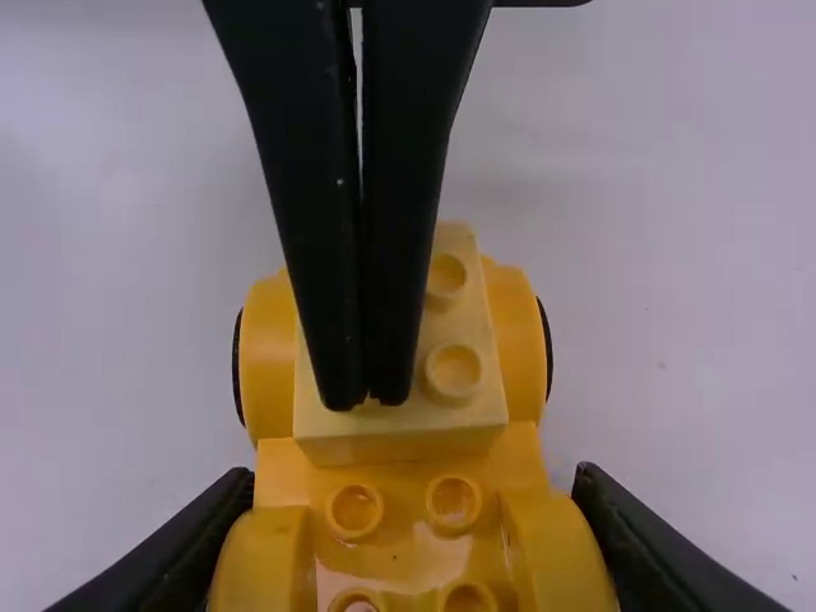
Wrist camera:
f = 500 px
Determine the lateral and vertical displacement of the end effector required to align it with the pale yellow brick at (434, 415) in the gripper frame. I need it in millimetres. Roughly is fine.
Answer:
right: 3 millimetres, then up: 25 millimetres
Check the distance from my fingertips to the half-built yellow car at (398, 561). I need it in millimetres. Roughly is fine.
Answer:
17 millimetres
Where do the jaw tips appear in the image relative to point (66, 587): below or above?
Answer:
above
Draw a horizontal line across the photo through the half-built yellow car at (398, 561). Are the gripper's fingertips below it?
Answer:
no
